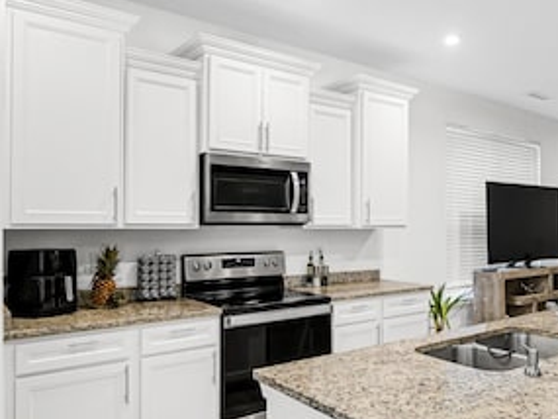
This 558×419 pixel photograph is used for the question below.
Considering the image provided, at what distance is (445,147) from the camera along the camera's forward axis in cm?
498

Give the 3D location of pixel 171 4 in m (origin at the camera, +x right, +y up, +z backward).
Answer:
(-0.63, 1.25, -3.34)

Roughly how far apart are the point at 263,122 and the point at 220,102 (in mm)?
307

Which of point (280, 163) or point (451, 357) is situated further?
point (280, 163)

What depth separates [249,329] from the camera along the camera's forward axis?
9.88ft

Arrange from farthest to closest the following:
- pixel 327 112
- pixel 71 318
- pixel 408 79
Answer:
pixel 408 79
pixel 327 112
pixel 71 318

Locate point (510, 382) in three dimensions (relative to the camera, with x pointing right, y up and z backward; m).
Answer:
(0.71, -0.53, -1.55)

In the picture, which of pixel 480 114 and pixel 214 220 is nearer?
pixel 214 220

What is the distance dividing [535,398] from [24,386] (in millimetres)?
2072

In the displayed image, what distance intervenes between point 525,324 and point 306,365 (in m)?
1.19

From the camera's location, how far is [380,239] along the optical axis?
14.6ft

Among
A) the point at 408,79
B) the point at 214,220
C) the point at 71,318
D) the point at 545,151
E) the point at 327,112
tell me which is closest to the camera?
the point at 71,318

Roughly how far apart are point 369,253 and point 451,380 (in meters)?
2.82

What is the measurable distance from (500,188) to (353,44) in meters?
2.36

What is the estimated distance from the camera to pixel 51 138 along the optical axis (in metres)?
2.71

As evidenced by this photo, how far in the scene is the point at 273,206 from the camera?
3431mm

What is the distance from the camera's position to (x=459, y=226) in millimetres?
5170

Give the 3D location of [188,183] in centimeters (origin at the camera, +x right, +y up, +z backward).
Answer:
(-49, 16, -316)

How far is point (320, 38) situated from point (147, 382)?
2502 millimetres

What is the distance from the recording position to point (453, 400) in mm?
1401

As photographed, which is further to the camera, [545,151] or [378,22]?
[545,151]

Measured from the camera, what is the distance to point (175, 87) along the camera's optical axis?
3113 millimetres

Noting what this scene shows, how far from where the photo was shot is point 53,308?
2742 millimetres
